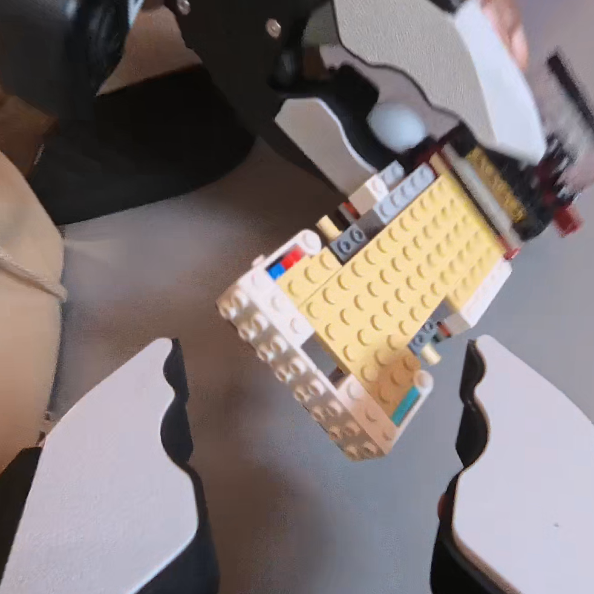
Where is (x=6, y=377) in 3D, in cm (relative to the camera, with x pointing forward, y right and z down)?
(24.8, -14.3, 4.3)

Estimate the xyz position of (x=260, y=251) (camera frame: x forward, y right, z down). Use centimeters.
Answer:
(29.4, -2.0, -2.3)

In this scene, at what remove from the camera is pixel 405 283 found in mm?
158

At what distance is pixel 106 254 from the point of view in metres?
0.338

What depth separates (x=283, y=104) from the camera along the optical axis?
0.217 m

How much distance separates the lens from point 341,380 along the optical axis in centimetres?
13.2

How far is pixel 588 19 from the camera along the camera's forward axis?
1.058 ft

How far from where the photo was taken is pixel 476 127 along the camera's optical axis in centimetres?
17.5

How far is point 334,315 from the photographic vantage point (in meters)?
0.138

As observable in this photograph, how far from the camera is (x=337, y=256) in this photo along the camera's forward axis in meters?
0.150

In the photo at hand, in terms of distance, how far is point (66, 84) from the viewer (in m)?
0.153
